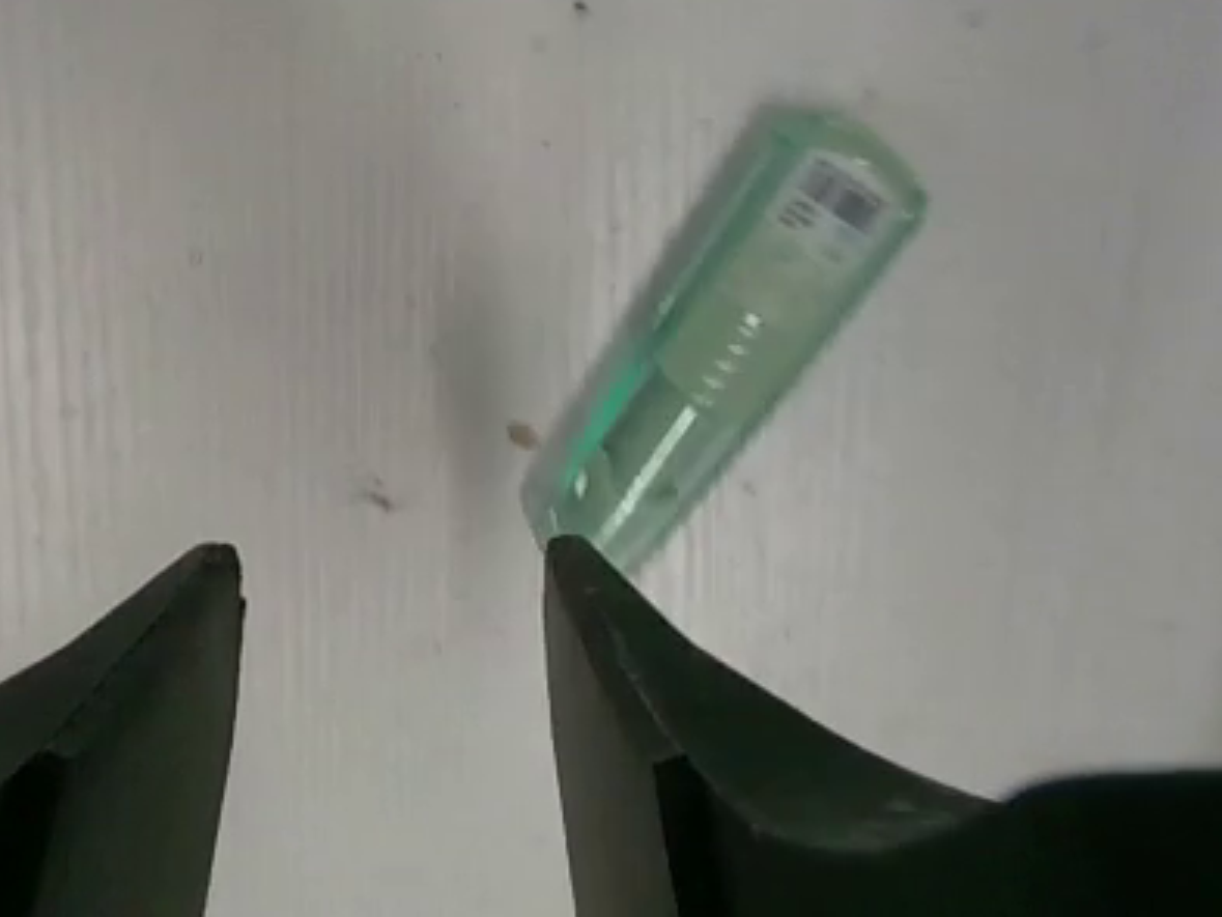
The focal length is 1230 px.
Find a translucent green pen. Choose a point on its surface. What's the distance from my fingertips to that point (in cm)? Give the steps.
Where the fingertips would meet: pixel (392, 569), depth ≈ 14.9 cm
Translucent green pen: pixel (797, 228), depth ≈ 18.9 cm
Forward = object depth − fingertip depth = 18.9 − 14.9 = 4.0 cm
Right of the fingertips ≈ 6.1 cm
Down from the fingertips ≈ -4.7 cm
Distance = √(forward² + right² + down²) = √(4.0² + 6.1² + (-4.7)²) = 8.7 cm
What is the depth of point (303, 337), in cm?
20.8
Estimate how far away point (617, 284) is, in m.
0.205
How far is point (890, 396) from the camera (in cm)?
20.9
